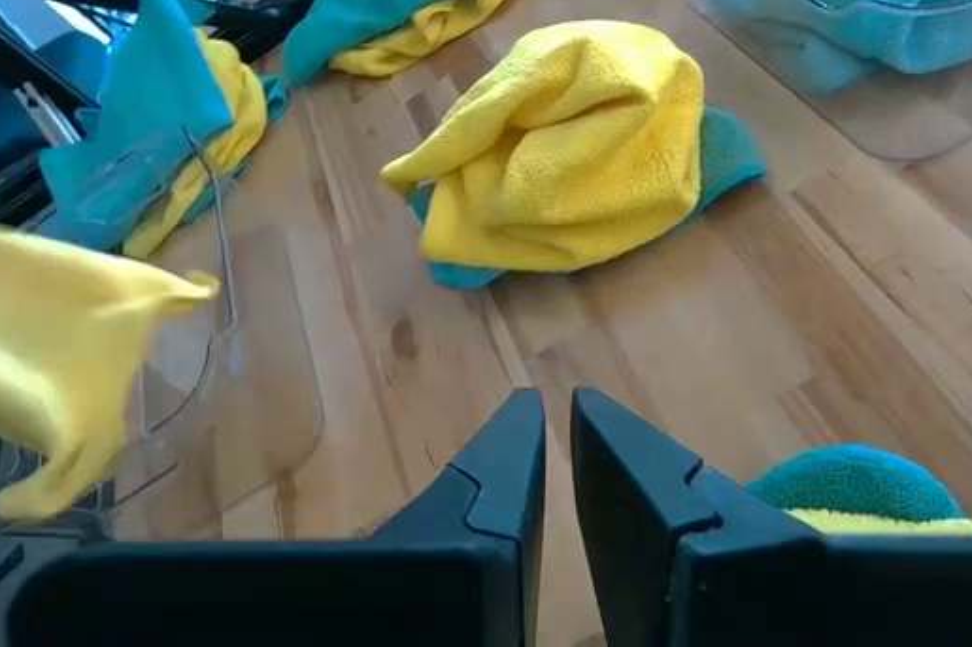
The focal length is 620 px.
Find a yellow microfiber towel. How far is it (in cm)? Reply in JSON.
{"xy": [559, 157], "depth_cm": 31.2}
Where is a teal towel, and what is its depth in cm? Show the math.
Pixel: (848, 478)
Opposite edges: (855, 511), (862, 445)
Size in the image = √((862 - 855)² + (511 - 445)²) = 66 px
Real size ≈ 2.6 cm
Distance = focal length × real size / size in the image = 620 × 2.6 / 66 = 24.4 cm
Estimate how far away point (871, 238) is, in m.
0.311
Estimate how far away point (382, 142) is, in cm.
51.1
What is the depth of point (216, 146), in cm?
55.2
